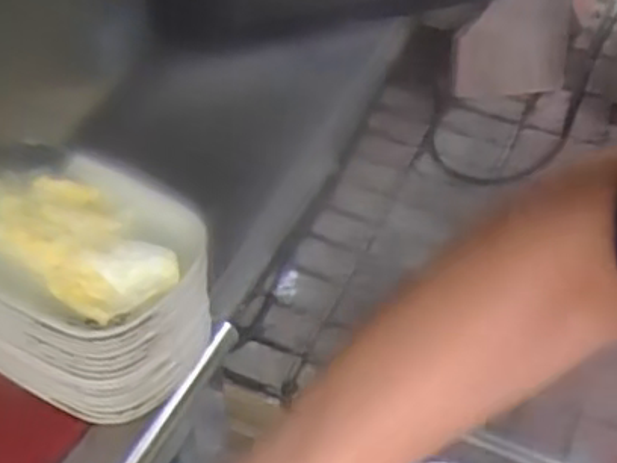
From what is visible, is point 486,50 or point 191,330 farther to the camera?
point 486,50

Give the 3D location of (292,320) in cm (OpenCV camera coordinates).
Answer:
(-2.6, 14.3, 143.7)

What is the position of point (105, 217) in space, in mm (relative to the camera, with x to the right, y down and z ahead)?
(-134, -9, 586)

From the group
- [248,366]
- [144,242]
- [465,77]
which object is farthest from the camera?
[465,77]

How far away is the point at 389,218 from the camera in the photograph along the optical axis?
1501mm

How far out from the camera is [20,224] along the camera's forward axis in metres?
0.57

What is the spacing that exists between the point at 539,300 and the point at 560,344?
0.076 feet

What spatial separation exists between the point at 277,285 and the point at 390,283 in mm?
188

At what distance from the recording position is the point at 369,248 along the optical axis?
149.0 centimetres

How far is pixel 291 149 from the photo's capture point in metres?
1.51

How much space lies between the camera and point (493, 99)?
5.156 feet

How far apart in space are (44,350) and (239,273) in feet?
3.01

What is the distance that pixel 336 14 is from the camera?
151.5 centimetres

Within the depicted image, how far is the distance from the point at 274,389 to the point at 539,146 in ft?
1.91

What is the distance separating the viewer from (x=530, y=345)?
1.260 ft

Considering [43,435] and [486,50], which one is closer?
[43,435]

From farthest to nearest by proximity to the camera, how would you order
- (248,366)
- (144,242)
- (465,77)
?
(465,77), (248,366), (144,242)

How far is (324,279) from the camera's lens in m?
1.47

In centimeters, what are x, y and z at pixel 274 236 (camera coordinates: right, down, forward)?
(-5.7, 0.9, 148.9)

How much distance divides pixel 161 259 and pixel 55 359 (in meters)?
0.09

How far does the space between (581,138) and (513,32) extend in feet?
0.69

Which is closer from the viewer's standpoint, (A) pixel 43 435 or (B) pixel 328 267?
(A) pixel 43 435

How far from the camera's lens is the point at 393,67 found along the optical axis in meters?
1.53
